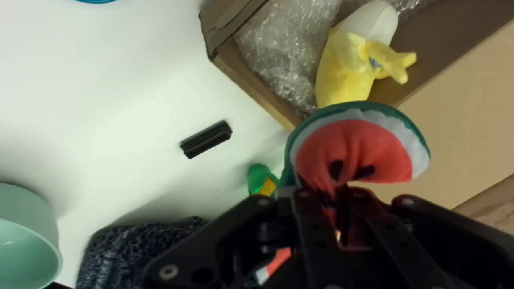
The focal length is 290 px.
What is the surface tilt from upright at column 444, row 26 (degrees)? 3 deg.
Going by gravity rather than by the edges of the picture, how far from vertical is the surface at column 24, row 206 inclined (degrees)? 22 deg.
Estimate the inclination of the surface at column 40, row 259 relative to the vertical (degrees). 27 deg.
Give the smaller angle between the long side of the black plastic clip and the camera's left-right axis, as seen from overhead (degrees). 24 deg.
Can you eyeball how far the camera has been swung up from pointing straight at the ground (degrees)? 40 deg.
